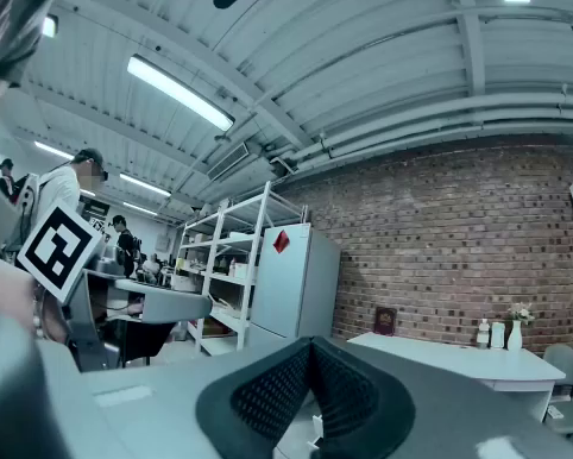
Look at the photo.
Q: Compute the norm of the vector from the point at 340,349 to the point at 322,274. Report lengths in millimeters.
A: About 1376 millimeters.
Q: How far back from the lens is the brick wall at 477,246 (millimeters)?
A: About 879 millimeters.
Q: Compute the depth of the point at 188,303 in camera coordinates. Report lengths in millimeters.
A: About 170 millimeters.
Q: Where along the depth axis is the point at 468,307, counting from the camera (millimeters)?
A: About 799 millimeters.
